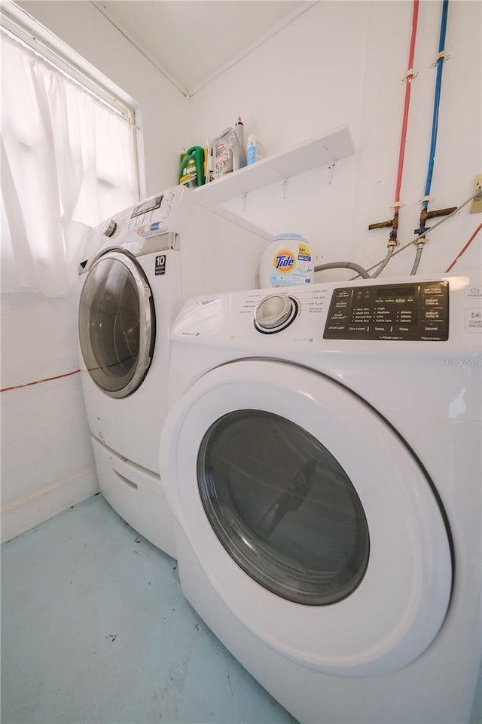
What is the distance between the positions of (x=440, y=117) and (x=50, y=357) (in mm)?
1900

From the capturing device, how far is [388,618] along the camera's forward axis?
0.34 m

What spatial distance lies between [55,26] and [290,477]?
2003 millimetres

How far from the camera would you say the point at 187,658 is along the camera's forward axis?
0.66 m

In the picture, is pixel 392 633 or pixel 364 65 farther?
pixel 364 65

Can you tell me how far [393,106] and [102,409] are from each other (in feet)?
5.82

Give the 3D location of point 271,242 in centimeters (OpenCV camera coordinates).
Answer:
(14, -55, 115)

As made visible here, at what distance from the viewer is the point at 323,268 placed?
3.81 ft

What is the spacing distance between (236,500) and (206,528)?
9cm

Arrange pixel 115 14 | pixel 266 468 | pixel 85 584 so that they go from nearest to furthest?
pixel 266 468 → pixel 85 584 → pixel 115 14

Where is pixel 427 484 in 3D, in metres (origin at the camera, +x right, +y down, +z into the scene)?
(0.24, 0.16, 0.32)

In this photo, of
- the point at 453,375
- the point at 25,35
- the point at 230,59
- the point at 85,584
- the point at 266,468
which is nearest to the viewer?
the point at 453,375

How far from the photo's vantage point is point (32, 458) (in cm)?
110

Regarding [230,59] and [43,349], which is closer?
[43,349]

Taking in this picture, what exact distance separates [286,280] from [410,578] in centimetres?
95

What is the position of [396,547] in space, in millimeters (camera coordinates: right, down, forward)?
(207, 248, 333)

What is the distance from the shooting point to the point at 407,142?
1.04 metres

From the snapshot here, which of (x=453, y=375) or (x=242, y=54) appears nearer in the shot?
(x=453, y=375)

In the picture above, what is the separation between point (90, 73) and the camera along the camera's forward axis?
1.25 metres

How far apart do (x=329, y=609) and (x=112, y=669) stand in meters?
0.65

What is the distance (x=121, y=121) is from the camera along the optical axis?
1.39 metres

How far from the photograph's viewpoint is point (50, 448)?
115cm

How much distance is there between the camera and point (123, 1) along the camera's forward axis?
1.22 metres
